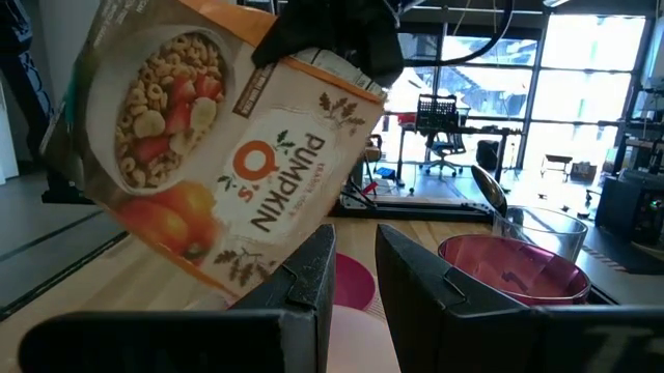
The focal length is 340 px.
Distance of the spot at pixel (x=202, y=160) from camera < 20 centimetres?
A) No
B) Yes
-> A)
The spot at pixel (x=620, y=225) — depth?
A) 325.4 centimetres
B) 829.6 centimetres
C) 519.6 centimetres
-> A)
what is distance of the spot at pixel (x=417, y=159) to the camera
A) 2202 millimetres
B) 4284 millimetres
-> B)
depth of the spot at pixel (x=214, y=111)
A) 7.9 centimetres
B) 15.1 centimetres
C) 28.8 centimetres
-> C)
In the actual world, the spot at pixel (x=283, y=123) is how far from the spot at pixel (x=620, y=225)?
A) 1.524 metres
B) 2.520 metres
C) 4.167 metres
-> C)
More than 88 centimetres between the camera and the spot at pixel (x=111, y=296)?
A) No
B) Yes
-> A)
